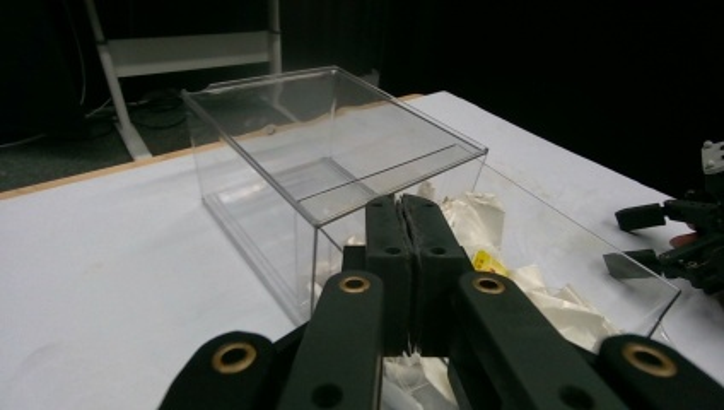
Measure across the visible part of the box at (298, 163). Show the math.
True size ≈ 18.5 cm
Opposite edges: (221, 225), (385, 94)
Size in the image = √((385 - 221)² + (225 - 94)²) = 210 px
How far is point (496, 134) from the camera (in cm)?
55.6
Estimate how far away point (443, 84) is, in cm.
127.6
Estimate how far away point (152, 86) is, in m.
1.87
